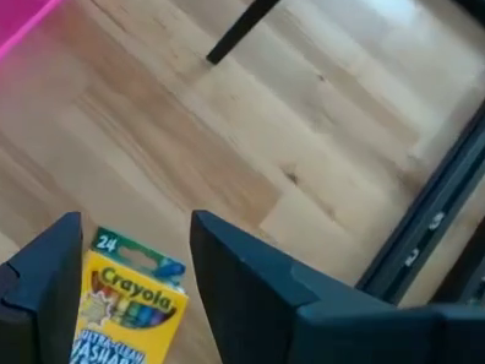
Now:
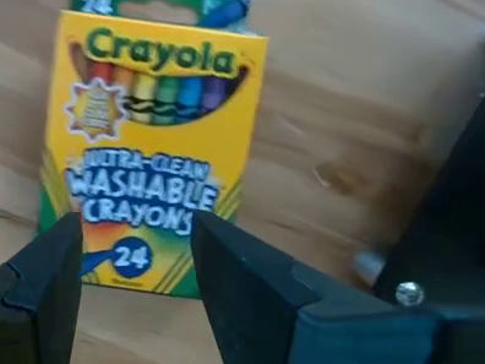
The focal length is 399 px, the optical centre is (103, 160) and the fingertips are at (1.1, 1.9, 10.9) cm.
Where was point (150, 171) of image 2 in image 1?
[112, 351]
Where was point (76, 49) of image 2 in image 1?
[95, 274]
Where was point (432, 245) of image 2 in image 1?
out of view
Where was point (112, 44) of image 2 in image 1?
[113, 277]
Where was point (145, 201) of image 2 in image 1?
out of view
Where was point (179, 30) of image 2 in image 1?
[148, 280]
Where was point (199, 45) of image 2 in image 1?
[155, 291]
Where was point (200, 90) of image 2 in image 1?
[149, 314]
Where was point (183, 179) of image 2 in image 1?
[128, 360]
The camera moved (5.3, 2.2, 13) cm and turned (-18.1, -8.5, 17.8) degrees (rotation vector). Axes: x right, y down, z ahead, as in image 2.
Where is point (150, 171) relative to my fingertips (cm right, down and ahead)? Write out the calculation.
Match in image 1: (112, 351)
Lens distortion: small
With the camera's turn undone = (112, 351) rotated by (18.1, 8.5, -17.8) degrees = (204, 197)
Shift in x = 204 - 150 = 54 px
Pixels from centre = 204 - 103 = 101 px
Depth = (focal length · move right - pixels from centre · move ahead) / shift = (399 · 5.3 - 101 · 13) / 54 = (2114.7 - 1313) / 54 = 801.7 / 54 = 14.8 cm
Right of the camera = (x - centre x) · depth / focal length = (150 - 103) · 14.8 / 399 = 1.7 cm
Down from the camera = (y - centre y) · depth / focal length = (171 - 160) · 14.8 / 399 = 0.4 cm
Offset = (right, down, depth) - fingertips = (1.7, 0.4, 14.8) - (1.1, 1.9, 10.9) = (0.6, -1.5, 3.9) cm
Between the fingers? no
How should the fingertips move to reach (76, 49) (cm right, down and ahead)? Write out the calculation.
Match in image 1: (95, 274)
Lens distortion: small
With the camera's turn undone = (95, 274) rotated by (18.1, 8.5, -17.8) degrees = (168, 135)
Shift in x = 168 - 76 = 92 px
Pixels from centre = 168 - 103 = 65 px
Depth = (focal length · move right - pixels from centre · move ahead) / shift = (399 · 5.3 - 65 · 13) / 92 = (2114.7 - 845) / 92 = 1269.7 / 92 = 13.8 cm
Right of the camera = (x - centre x) · depth / focal length = (76 - 103) · 13.8 / 399 = -0.9 cm
Down from the camera = (y - centre y) · depth / focal length = (49 - 160) · 13.8 / 399 = -3.8 cm
Offset = (right, down, depth) - fingertips = (-0.9, -3.8, 13.8) - (1.1, 1.9, 10.9) = (-2.0, -5.7, 2.9) cm
Between the fingers? no
